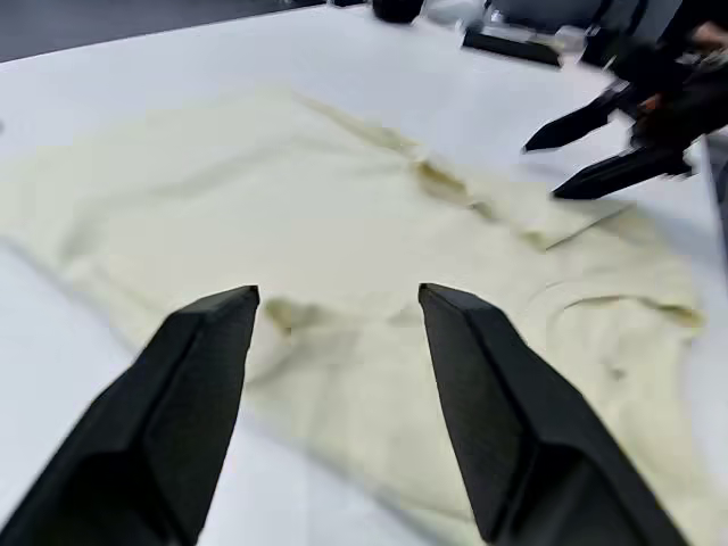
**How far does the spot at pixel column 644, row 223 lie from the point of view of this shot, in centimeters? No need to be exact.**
33

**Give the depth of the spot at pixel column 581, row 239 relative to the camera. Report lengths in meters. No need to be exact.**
0.29

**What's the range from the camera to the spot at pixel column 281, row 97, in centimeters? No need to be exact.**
40

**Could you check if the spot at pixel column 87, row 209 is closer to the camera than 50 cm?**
Yes.

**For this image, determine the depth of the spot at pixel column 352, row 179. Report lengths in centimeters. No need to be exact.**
31

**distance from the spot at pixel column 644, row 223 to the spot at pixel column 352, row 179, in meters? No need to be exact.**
0.28

